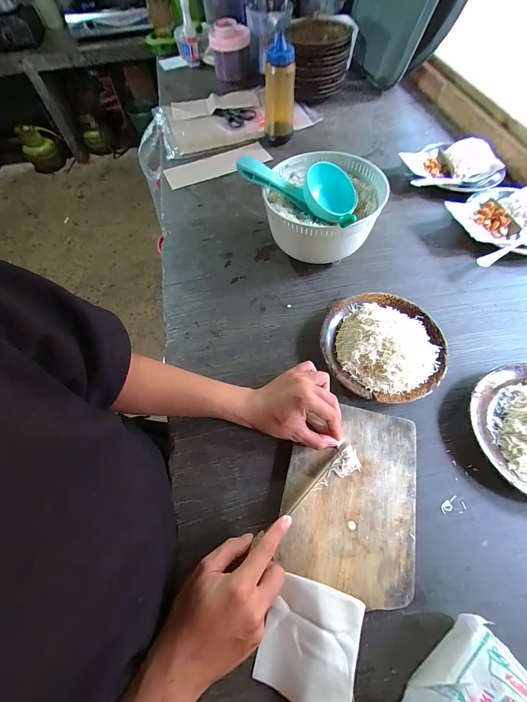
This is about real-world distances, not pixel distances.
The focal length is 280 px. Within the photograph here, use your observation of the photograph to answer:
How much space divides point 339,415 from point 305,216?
13.43 inches

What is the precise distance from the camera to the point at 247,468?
0.382 m

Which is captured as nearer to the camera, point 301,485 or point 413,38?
point 301,485

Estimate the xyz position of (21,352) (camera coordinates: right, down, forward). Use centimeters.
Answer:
(-20.5, 0.1, 23.5)

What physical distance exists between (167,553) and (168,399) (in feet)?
0.622

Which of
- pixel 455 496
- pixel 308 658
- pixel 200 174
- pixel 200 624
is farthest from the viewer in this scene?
pixel 200 174

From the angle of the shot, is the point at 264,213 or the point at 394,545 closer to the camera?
the point at 394,545

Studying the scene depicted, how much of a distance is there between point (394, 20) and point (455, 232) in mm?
686

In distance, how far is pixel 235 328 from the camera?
0.483 metres

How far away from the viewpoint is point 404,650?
29.5 cm

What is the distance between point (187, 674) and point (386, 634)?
215 millimetres

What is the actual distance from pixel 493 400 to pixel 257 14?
4.230 feet

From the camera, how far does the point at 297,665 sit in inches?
11.22

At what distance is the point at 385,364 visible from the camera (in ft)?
1.302

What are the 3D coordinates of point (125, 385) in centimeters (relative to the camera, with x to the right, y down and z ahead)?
(-16.9, 4.2, 34.0)

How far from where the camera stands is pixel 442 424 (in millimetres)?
397

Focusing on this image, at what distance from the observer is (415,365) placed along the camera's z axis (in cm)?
39.9

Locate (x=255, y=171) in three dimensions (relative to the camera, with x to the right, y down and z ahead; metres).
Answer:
(-0.014, -0.292, 0.450)

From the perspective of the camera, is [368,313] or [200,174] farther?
[200,174]

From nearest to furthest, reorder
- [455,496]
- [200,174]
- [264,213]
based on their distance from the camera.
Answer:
[455,496] < [264,213] < [200,174]

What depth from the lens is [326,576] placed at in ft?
1.031

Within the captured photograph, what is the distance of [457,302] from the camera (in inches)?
19.15

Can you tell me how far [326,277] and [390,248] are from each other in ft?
0.483
